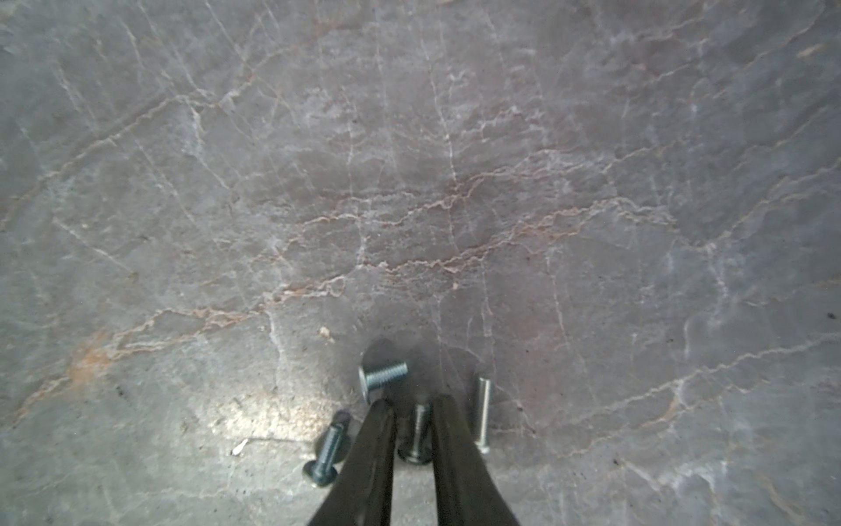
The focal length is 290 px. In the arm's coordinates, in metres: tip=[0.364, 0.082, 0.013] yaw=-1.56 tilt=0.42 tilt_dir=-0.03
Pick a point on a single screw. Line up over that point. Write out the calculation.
Single screw: at (416, 432)
Going straight down, the gripper lands at: (415, 414)
Gap right in the picture ≈ -0.001 m
Gap up in the picture ≈ 0.006 m (measured parallel to the ground, though from here the point appears below the landing spot)
Picture right, in the arm's axes = (cos(yaw), sin(yaw)) = (cos(-1.56), sin(-1.56)) = (0.011, -1.000)
Picture up, in the arm's axes = (-sin(yaw), cos(yaw)) = (1.000, 0.011)
Move = gap right · picture right + gap up · picture up = -0.001 · (0.011, -1.000) + 0.006 · (1.000, 0.011) = (0.006, 0.001) m
Goal = tip + move = (0.364, 0.082) + (0.006, 0.001) = (0.370, 0.083) m
Length of the move = √(0.006² + 0.001²) = 0.006 m
Lined up already (within 0.02 m)? 0.006 < 0.02, so yes
